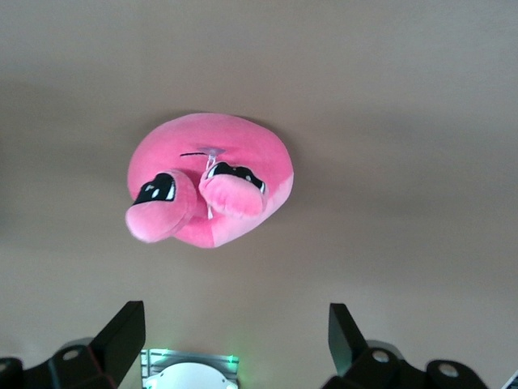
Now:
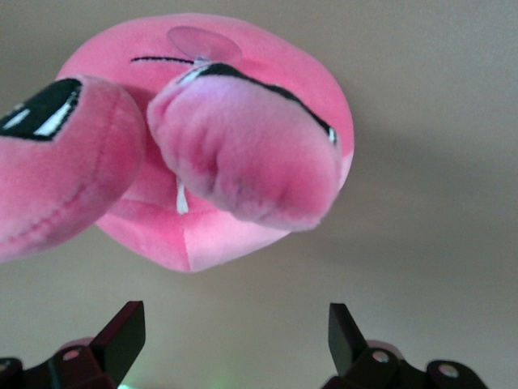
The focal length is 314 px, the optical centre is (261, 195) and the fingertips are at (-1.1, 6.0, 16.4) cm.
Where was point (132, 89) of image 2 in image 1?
[185, 171]
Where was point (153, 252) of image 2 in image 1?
[195, 239]
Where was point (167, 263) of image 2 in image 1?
[202, 244]
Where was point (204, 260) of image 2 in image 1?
[221, 240]
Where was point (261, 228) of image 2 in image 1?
[242, 220]
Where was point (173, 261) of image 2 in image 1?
[206, 242]
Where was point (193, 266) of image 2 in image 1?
[216, 243]
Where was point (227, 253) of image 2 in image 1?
[231, 235]
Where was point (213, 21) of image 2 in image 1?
[211, 129]
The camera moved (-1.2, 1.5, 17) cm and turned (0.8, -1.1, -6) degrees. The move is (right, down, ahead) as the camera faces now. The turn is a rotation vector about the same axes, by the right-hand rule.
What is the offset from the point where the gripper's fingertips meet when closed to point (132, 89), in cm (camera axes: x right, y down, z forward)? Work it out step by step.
In image 1: (185, 171)
Lens distortion: small
Without the rotation = (185, 171) rotated by (-0.8, 1.1, 6) degrees = (194, 168)
Parallax in y = 168 - 89 = 79 px
Pixels from centre = 168 - 195 = -27 px
Depth = (focal length · move down - pixels from centre · move ahead) / parallax = (314 · 1.5 - (-27) · 17) / 79 = (471 - (-459)) / 79 = 930 / 79 = 11.8 cm
Right of the camera = (x - centre x) · depth / focal length = (132 - 261) · 11.8 / 314 = -4.8 cm
Down from the camera = (y - centre y) · depth / focal length = (89 - 195) · 11.8 / 314 = -4.0 cm
From the fingertips = (right, down, depth) - fingertips = (-4.8, -4.0, 11.8) - (-1.1, 6.0, 16.4) = (-3.7, -10.0, -4.6) cm
Between the fingers? no
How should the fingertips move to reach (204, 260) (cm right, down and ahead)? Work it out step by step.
In image 1: (221, 240)
Lens distortion: small, but the shift is too small to rely on once the turn is undone
Estimated depth ≈ 14.6 cm
Right of the camera = (x - centre x) · depth / focal length = (204 - 261) · 14.6 / 314 = -2.7 cm
Down from the camera = (y - centre y) · depth / focal length = (260 - 195) · 14.6 / 314 = 3.0 cm
From the fingertips = (right, down, depth) - fingertips = (-2.7, 3.0, 14.6) - (-1.1, 6.0, 16.4) = (-1.6, -3.0, -1.8) cm
Between the fingers? no
